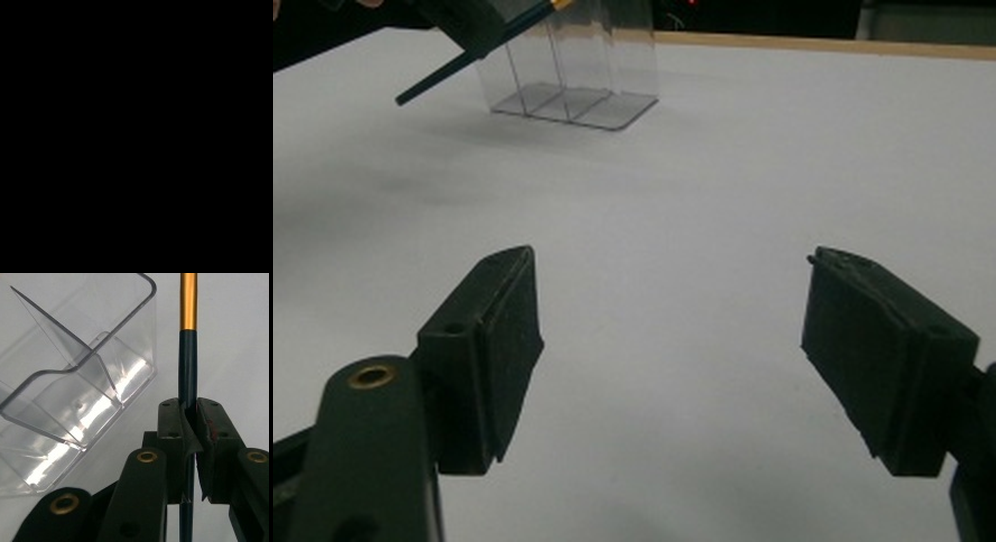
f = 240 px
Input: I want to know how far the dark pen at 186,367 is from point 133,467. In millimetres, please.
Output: 43 mm
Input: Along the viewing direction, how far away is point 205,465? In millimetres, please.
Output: 77 mm
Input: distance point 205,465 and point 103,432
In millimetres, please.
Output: 115 mm
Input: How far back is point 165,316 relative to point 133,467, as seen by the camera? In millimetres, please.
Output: 143 mm
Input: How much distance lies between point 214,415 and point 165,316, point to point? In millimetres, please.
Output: 150 mm
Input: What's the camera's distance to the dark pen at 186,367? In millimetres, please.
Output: 88 mm
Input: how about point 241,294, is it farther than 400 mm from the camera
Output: Nope
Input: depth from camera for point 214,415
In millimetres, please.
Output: 83 mm
